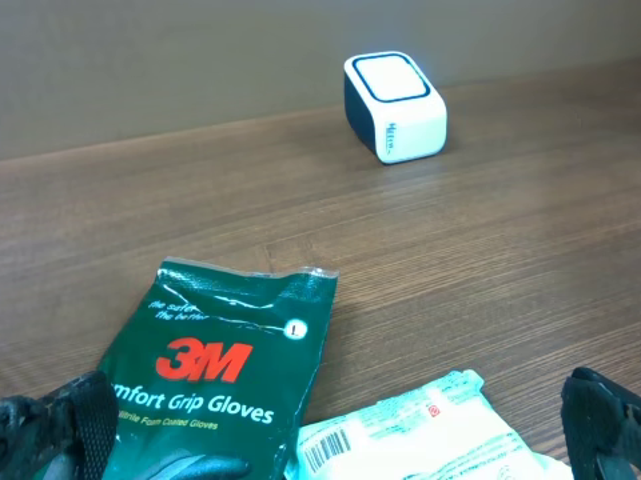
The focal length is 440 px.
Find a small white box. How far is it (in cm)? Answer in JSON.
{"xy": [395, 107], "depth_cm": 46.1}
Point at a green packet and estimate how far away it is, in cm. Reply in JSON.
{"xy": [214, 354], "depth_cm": 26.5}
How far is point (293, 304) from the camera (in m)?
0.290
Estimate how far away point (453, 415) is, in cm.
21.7
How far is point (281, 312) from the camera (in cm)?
28.7
